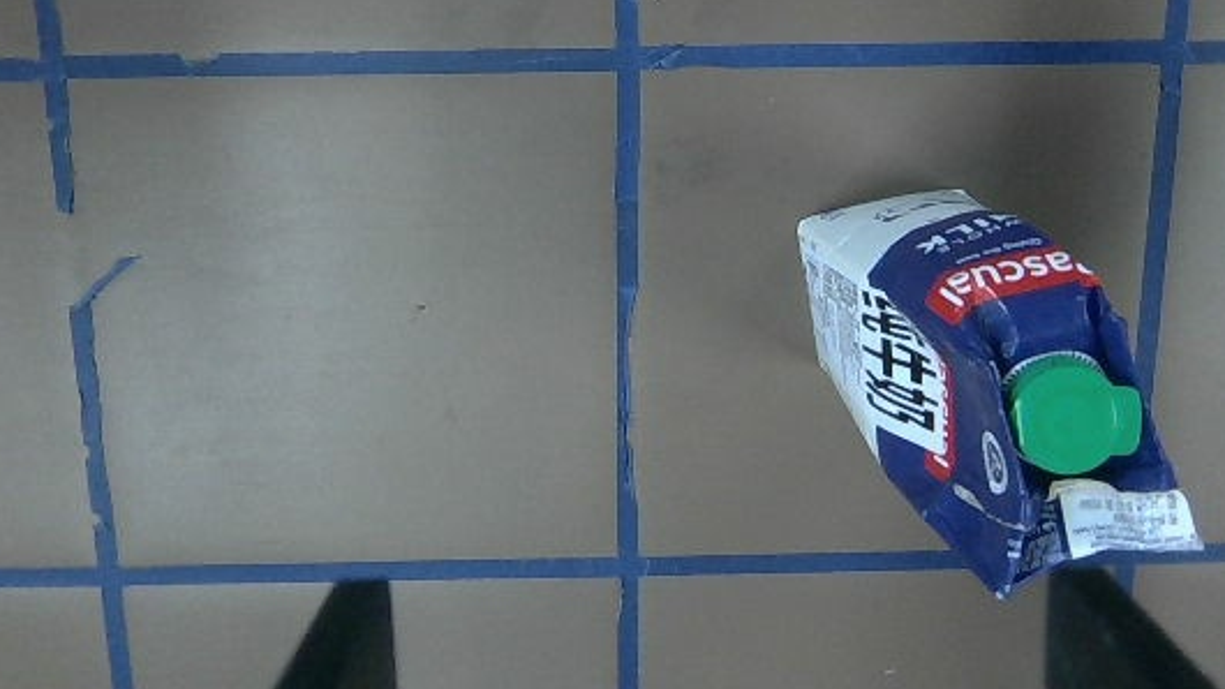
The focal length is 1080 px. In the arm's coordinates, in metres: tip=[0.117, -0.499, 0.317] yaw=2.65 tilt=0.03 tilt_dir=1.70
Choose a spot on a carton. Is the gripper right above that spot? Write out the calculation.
Carton: at (976, 371)
Going straight down, the gripper lands at: (648, 240)
Offset right in the picture ≈ 0.087 m
Offset up in the picture ≈ -0.009 m
Picture right, in the arm's axes = (cos(yaw), sin(yaw)) = (cos(2.65), sin(2.65)) = (-0.882, 0.472)
Picture up, in the arm's axes = (-sin(yaw), cos(yaw)) = (-0.472, -0.882)
Move = offset right · picture right + offset up · picture up = 0.087 · (-0.882, 0.472) + (-0.009) · (-0.472, -0.882) = (-0.072, 0.049) m
Target = tip + move = (0.117, -0.499) + (-0.072, 0.049) = (0.045, -0.450) m
Length of the move = √((-0.072)² + 0.049²) = 0.087 m
Lined up (within 0.02 m)? 0.087 ≥ 0.02, so no
